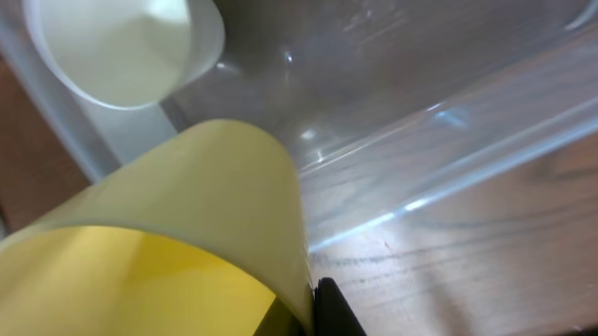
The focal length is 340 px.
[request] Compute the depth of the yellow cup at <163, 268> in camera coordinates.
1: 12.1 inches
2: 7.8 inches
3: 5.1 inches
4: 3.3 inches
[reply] 3
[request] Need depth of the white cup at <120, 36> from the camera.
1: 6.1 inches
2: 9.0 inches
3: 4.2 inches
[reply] 1
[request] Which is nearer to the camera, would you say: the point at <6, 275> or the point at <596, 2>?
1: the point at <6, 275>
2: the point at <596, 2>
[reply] 1
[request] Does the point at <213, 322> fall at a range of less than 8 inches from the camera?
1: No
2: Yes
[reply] 2
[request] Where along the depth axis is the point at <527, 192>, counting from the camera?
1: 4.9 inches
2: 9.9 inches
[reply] 2
